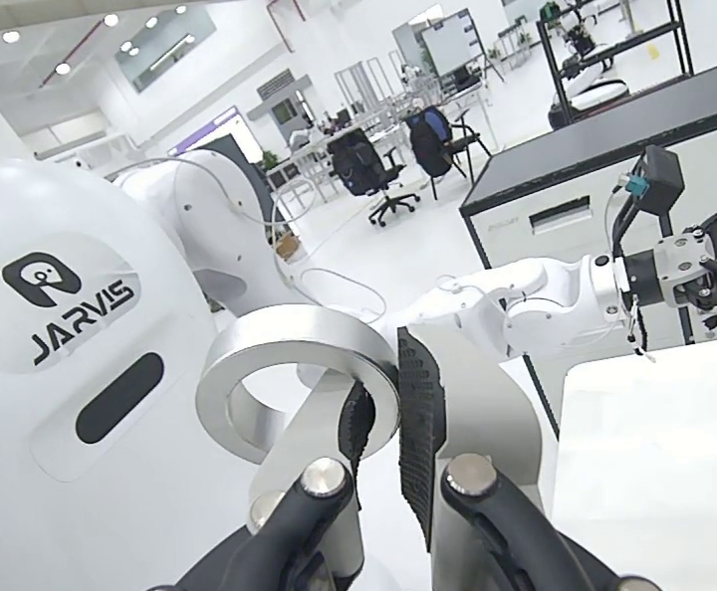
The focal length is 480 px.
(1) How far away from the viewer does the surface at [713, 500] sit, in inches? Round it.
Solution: 17 inches.
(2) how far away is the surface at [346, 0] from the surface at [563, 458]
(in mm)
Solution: 6539 millimetres.
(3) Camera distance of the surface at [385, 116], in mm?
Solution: 4963 millimetres.
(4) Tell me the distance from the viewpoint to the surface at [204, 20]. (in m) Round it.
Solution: 6.02 metres.
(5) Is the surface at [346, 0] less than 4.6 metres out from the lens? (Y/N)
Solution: N.
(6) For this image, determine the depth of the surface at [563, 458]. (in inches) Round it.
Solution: 23 inches.
